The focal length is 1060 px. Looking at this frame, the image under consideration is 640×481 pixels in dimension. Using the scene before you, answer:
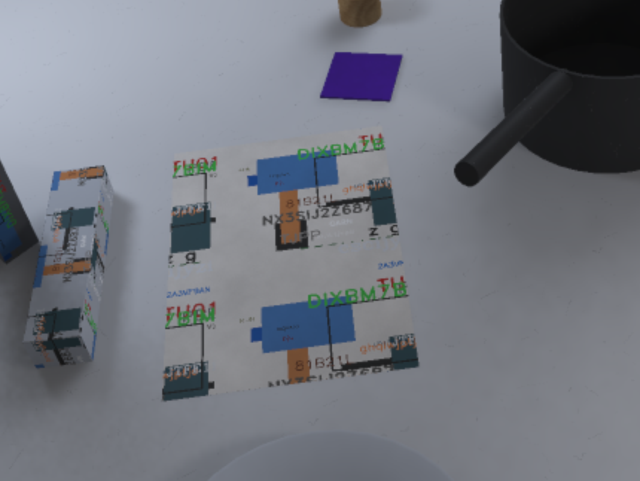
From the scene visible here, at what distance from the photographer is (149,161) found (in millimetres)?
1068

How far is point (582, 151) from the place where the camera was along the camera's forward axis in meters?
0.962

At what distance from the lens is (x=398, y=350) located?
871 mm

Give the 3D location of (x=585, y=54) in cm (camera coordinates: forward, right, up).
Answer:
(108.8, 27.5, 19.3)

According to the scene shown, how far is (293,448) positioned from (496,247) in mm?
264

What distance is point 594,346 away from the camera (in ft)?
2.783

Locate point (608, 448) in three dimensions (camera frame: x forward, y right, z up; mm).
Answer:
(785, 214, -155)

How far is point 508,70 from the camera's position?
977 millimetres

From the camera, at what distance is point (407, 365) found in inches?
33.86

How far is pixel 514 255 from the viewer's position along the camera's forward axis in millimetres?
924

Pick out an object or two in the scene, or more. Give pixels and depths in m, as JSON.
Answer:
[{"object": "tile", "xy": [362, 76], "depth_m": 1.112}]

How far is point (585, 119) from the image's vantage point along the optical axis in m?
0.932

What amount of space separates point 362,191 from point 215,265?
0.511 ft

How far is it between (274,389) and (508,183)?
29.8 centimetres
